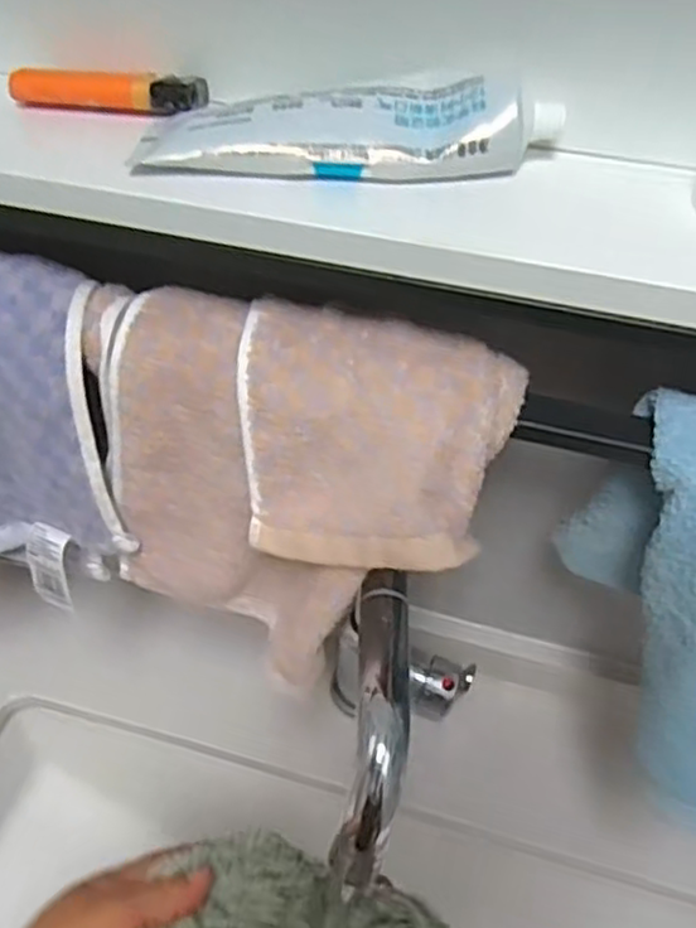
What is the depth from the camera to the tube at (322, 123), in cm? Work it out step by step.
Opposite edges: (150, 128), (564, 125)
True span parallel to the image plane ≈ 15.7 cm
Span in pixels = √((564 - 150)² + (128 - 125)²) = 414 px
Focal length ≈ 820 px
Distance = focal length · true span / span in pixels = 820 · 15.7 / 414 = 31.1 cm
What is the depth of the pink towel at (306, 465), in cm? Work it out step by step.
Opposite edges: (94, 370), (527, 370)
True span parallel to the image plane ≈ 20.2 cm
Span in pixels = 527 - 94 = 433 px
Distance = focal length · true span / span in pixels = 820 · 20.2 / 433 = 38.3 cm
